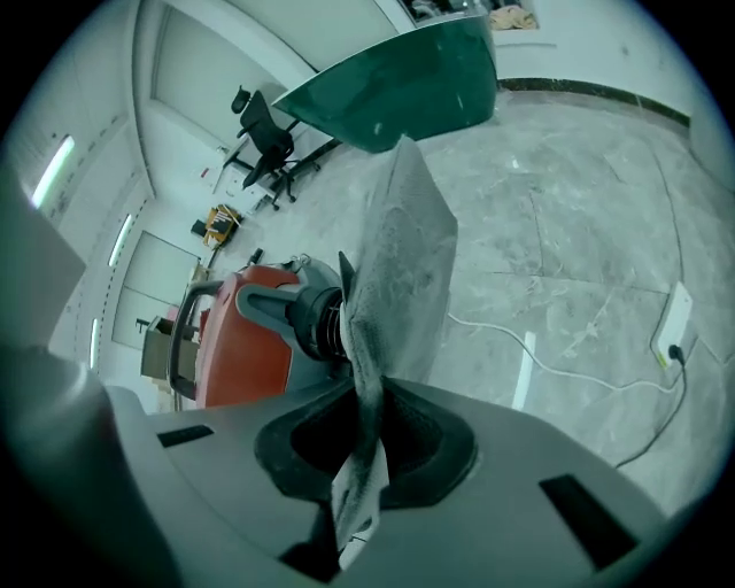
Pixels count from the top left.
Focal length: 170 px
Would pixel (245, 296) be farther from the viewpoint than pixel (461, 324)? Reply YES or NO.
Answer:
NO.
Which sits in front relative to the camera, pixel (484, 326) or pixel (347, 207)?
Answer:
Pixel (484, 326).
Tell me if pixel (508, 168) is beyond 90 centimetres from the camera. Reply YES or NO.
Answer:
NO.
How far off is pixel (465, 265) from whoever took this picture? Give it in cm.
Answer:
44.7 centimetres.
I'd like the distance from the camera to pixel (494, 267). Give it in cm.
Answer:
40.2 centimetres.
